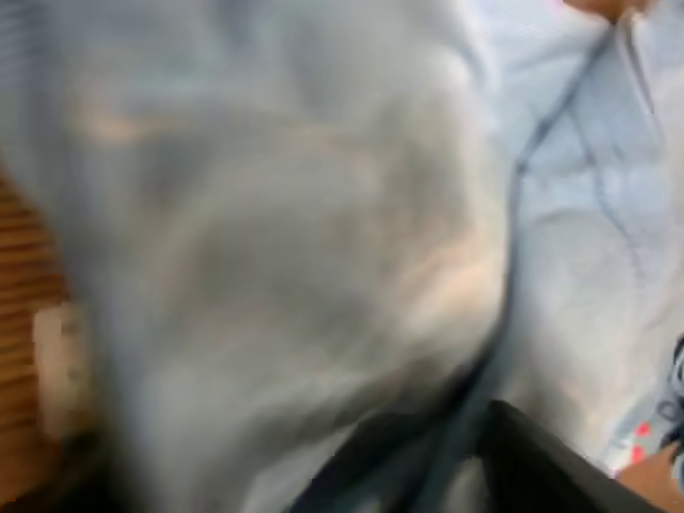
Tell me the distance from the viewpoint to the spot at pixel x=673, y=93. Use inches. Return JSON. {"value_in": 4.9}
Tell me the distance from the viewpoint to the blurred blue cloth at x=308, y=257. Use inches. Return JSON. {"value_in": 3.4}
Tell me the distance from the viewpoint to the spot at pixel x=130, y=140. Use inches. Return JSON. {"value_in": 2.9}
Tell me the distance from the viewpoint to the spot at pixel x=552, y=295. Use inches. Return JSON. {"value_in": 4.4}
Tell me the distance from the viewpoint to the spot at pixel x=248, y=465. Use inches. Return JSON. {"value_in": 3.3}
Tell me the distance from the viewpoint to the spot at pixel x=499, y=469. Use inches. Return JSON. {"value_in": 3.4}
